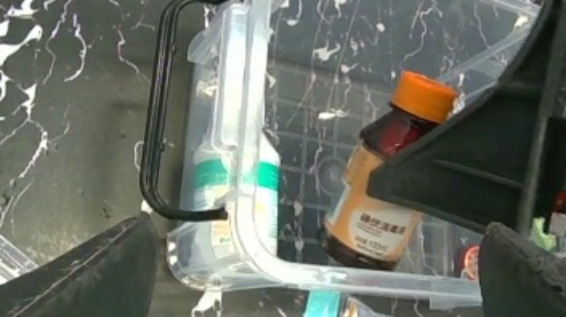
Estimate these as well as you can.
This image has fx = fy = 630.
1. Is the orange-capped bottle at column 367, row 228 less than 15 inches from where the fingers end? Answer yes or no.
Yes
